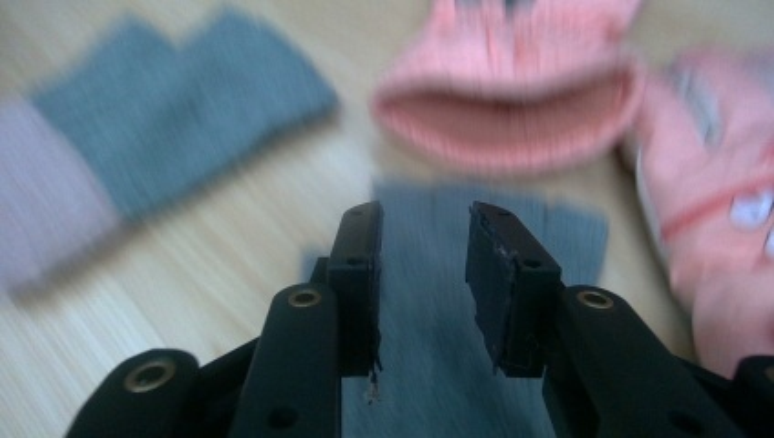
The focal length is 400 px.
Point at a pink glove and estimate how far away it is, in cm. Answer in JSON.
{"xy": [705, 121], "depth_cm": 15.3}
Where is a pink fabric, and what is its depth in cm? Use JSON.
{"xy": [508, 93], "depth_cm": 13.9}
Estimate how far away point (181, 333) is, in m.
0.144
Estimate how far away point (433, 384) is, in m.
0.112
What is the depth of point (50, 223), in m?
0.152
